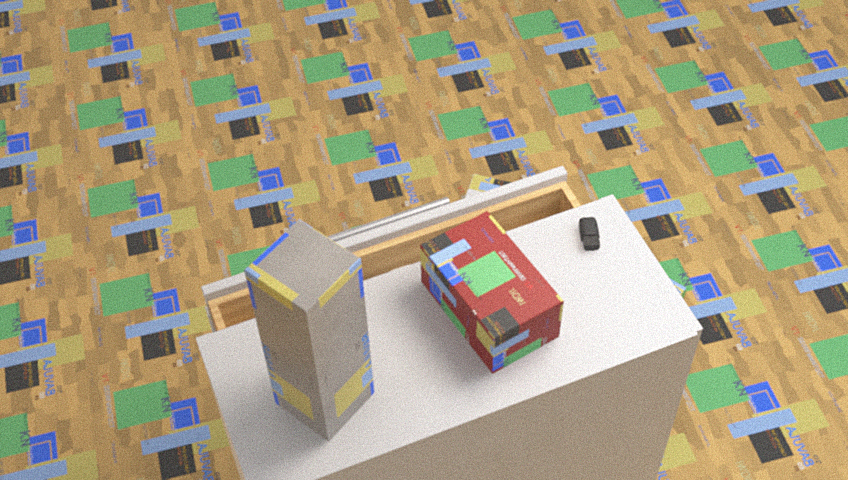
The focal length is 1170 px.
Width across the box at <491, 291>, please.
9.6 cm
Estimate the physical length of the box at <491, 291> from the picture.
14.4 cm
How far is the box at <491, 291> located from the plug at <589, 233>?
15.9 cm
